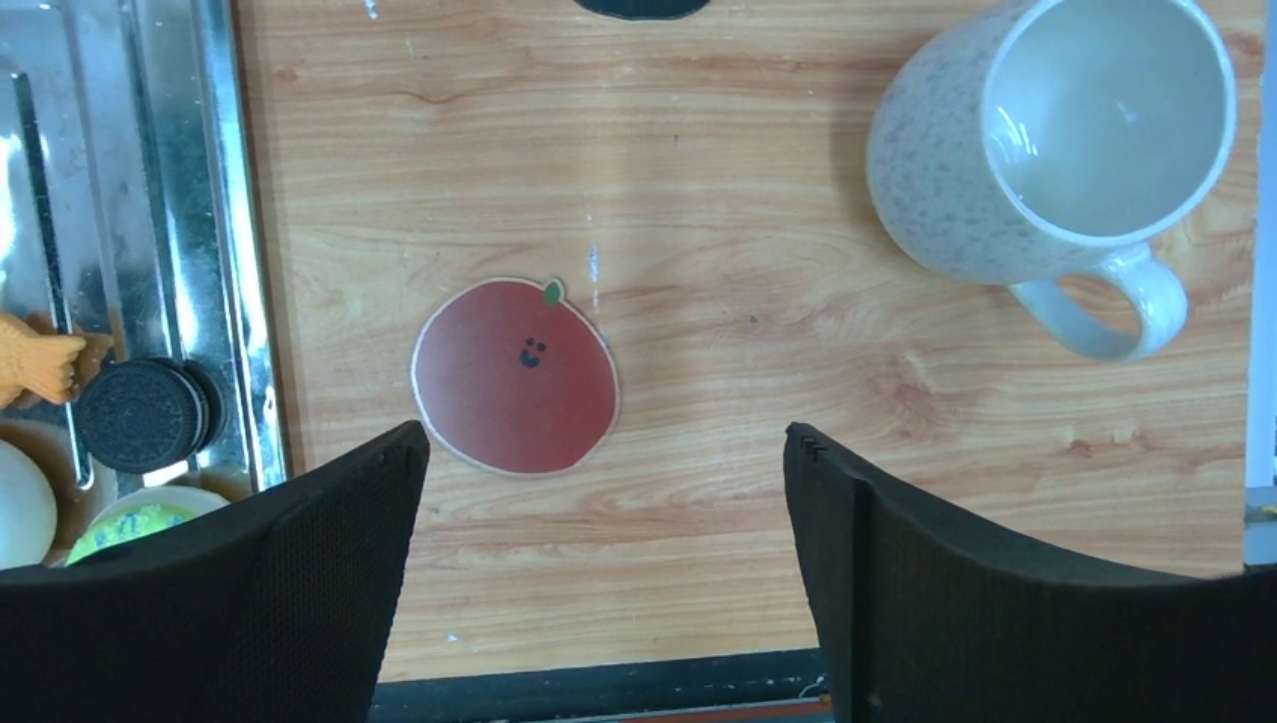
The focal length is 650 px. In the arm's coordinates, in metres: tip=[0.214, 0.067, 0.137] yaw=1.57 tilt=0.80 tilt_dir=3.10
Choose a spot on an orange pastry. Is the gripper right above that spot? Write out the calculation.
Orange pastry: at (38, 357)
Going straight down, the gripper lands at: (606, 382)
Gap right in the image ≈ -0.224 m
Gap up in the image ≈ 0.011 m
Image right, in the arm's axes = (cos(yaw), sin(yaw)) = (cos(1.57), sin(1.57)) = (0.001, 1.000)
Image up, in the arm's axes = (-sin(yaw), cos(yaw)) = (-1.000, 0.001)
Move = gap right * image right + gap up * image up = -0.224 * (0.001, 1.000) + 0.011 * (-1.000, 0.001) = (-0.011, -0.224) m
Goal = tip + move = (0.214, 0.067) + (-0.011, -0.224) = (0.203, -0.157) m
Length of the move = sqrt((-0.011)^2 + (-0.224)^2) = 0.224 m
Lined up (within 0.02 m)? 0.224 >= 0.02, so no
